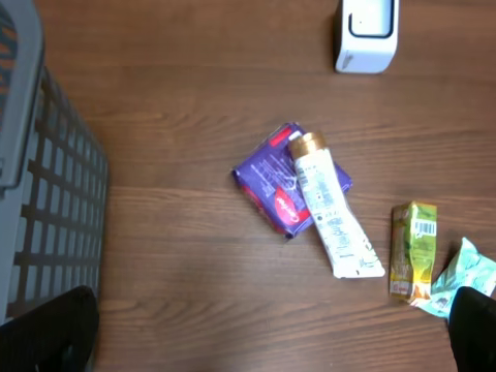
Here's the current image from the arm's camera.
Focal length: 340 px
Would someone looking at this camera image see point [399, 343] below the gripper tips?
Yes.

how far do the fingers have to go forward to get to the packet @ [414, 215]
32.9cm.

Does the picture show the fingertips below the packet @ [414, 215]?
Yes.

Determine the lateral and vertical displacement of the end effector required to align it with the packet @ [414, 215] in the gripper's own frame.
Right: 20.4cm and down: 16.8cm.

